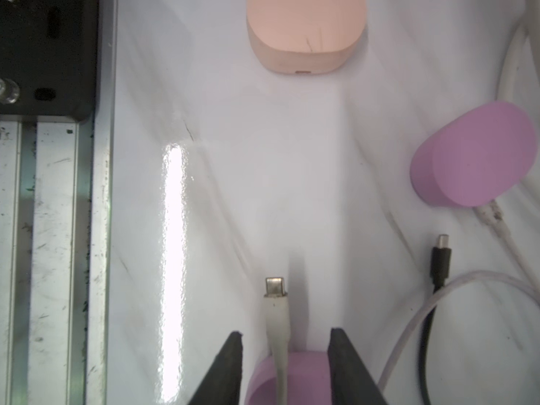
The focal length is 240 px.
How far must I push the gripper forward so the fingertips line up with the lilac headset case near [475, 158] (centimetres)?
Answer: around 5.2 cm
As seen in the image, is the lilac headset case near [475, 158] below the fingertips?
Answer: no
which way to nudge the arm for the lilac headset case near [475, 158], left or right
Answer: right
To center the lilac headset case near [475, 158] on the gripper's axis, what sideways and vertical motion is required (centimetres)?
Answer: 9.2 cm right; 5.6 cm up
